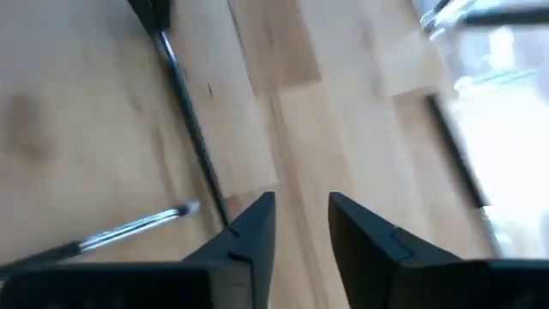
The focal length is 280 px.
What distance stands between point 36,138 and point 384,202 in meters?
0.19

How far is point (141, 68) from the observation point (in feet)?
0.48

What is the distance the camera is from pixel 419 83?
0.19 metres

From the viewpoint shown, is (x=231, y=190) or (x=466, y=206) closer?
(x=231, y=190)

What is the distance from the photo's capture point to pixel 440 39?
19.7cm

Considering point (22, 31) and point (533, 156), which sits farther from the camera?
point (533, 156)

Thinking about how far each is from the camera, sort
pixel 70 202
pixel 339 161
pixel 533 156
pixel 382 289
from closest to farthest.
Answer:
pixel 382 289
pixel 70 202
pixel 339 161
pixel 533 156

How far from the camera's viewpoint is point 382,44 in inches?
7.27

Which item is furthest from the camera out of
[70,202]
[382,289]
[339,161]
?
[339,161]

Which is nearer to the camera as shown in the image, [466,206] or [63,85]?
[63,85]

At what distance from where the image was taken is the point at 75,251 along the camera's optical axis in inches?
5.03

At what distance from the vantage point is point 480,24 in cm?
20.8

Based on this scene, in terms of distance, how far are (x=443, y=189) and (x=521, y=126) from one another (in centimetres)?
8.9

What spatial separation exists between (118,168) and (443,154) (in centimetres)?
19.6

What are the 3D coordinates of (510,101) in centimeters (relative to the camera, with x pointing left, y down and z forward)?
(-17.4, -4.0, 20.7)

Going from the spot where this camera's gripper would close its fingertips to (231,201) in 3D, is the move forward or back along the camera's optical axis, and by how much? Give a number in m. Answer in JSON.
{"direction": "forward", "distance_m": 0.039}

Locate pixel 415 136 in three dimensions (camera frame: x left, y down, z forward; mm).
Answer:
(-90, -13, 182)

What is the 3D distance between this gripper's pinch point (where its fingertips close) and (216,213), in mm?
58

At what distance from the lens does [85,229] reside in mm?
130

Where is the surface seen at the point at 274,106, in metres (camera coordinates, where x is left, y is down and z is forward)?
(0.003, -0.028, 0.161)

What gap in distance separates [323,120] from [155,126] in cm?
9.4

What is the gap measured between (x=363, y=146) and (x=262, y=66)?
78 mm

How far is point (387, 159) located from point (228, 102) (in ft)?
0.34

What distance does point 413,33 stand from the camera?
19.2cm

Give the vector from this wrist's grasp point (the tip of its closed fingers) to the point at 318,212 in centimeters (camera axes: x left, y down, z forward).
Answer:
(-1.2, 1.4, 5.1)

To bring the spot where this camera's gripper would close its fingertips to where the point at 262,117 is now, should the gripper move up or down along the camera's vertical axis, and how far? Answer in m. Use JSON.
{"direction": "up", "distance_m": 0.040}

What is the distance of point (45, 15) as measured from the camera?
5.39 inches
